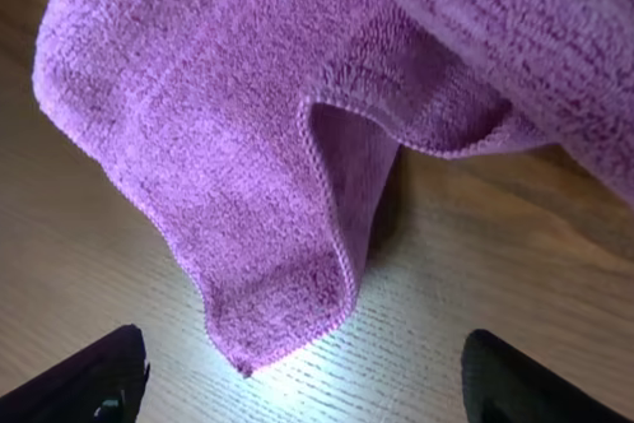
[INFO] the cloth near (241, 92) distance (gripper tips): 0.110 m
